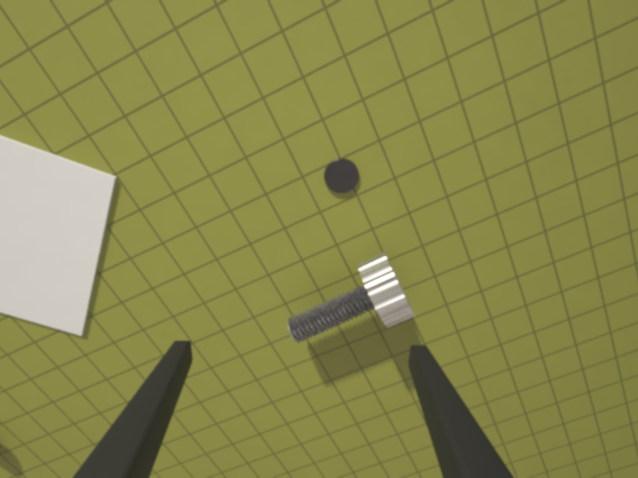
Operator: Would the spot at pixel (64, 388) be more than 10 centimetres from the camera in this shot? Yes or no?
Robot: yes
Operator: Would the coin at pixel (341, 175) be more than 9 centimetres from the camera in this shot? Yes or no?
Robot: yes
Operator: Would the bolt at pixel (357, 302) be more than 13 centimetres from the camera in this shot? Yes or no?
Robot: yes
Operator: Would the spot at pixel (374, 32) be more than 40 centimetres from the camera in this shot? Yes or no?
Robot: no
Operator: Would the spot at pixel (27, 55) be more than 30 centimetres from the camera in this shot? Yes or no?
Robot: no
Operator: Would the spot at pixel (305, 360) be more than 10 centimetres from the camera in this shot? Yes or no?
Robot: yes
